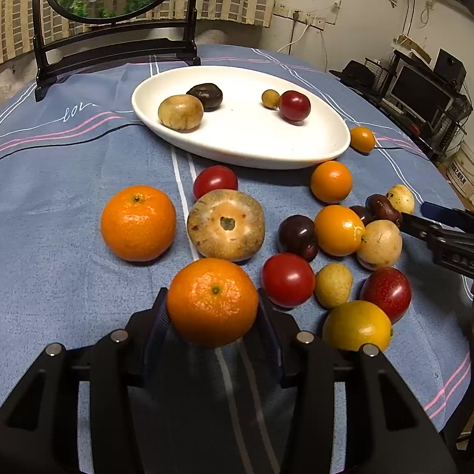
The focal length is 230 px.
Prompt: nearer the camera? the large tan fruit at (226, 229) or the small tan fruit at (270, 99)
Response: the large tan fruit

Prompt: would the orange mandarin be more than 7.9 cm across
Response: no

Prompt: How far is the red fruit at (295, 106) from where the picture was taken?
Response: 22.6 cm

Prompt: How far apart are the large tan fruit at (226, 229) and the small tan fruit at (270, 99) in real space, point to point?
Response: 23.0 cm

